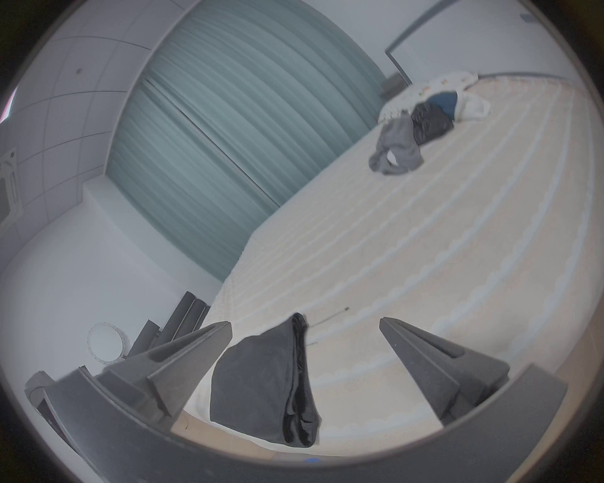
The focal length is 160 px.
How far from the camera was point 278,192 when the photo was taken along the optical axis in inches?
64.69

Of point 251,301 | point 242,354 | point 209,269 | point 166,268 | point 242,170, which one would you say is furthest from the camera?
point 209,269

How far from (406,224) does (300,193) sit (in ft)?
3.482

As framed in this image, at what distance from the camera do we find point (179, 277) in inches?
76.08

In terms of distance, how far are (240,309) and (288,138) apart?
4.769ft

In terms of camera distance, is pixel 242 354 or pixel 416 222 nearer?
pixel 416 222

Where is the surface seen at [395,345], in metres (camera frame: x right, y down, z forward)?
(0.050, 0.055, 0.070)

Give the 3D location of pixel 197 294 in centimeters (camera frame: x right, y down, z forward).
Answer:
(-149.5, 75.2, 203.0)

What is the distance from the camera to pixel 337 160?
3.709 feet

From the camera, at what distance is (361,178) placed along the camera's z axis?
0.576 m

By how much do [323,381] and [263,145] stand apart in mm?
1692

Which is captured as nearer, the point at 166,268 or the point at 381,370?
the point at 381,370

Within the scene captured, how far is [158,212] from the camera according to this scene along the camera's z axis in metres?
1.802

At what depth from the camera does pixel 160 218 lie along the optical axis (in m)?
1.855

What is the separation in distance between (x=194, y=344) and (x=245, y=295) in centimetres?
61.4

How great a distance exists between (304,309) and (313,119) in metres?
1.560

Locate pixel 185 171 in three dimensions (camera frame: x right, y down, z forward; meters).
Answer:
(-1.318, -0.796, 1.516)

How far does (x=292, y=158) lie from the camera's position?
1.458 metres

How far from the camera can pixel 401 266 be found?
23.7 centimetres

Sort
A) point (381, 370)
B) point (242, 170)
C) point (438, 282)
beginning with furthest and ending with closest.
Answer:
point (242, 170) > point (438, 282) > point (381, 370)

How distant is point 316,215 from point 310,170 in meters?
1.042

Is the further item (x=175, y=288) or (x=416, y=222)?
(x=175, y=288)

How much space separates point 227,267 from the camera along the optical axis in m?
2.269
